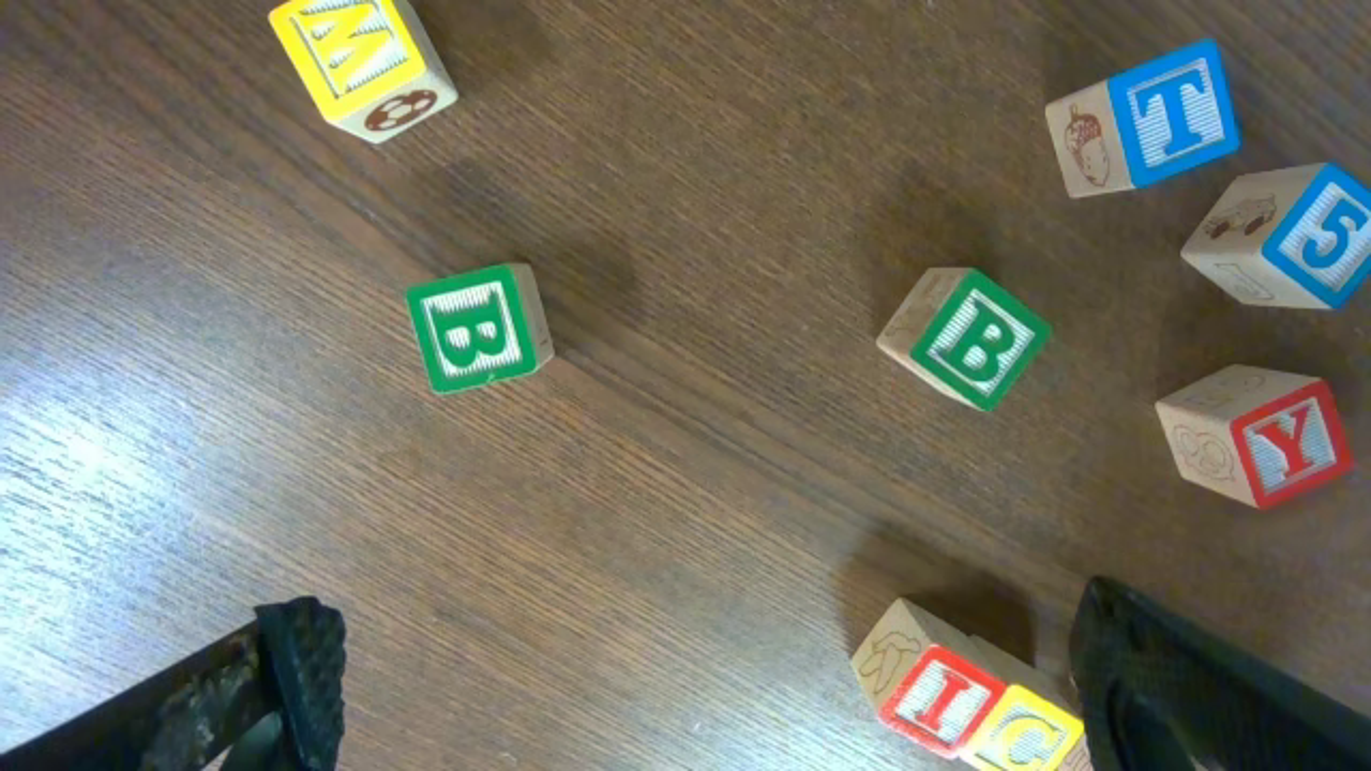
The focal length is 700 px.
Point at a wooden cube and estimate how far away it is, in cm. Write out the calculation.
Pixel: (1277, 247)
Endpoints: (1276, 172), (1276, 305)
Span in the image = 305 - 172 = 133 px
Physical span: about 3.8 cm
Distance from the camera = focal length * physical span / span in the image = 700 * 3.8 / 133 = 20.0 cm
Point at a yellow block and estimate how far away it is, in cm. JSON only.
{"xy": [1031, 731], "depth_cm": 21.3}
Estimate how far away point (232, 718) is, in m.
0.070
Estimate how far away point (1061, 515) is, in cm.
23.3
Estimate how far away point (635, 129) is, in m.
0.209
